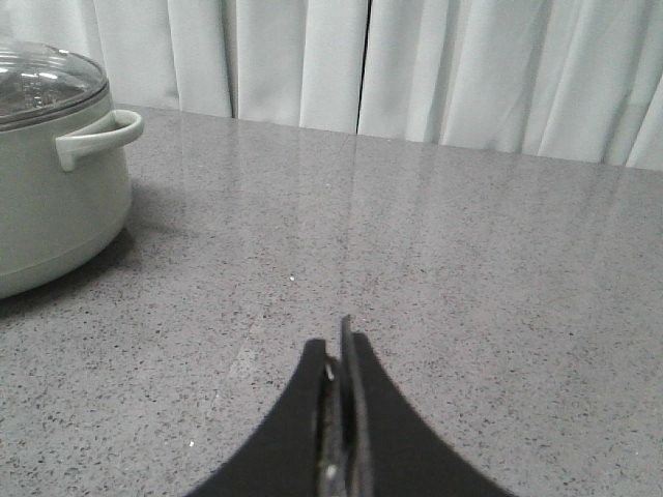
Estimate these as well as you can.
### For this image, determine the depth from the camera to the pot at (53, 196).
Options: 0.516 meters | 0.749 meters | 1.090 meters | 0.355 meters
0.355 meters

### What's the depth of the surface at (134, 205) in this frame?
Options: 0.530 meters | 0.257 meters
0.530 meters

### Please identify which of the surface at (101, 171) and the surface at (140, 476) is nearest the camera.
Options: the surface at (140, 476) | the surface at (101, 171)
the surface at (140, 476)

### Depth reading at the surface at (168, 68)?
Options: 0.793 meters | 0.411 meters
0.793 meters

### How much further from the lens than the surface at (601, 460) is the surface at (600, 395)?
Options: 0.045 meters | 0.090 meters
0.045 meters

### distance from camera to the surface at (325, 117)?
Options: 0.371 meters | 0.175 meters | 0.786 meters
0.786 meters

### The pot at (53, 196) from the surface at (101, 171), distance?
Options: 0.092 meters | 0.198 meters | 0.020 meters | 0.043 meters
0.043 meters

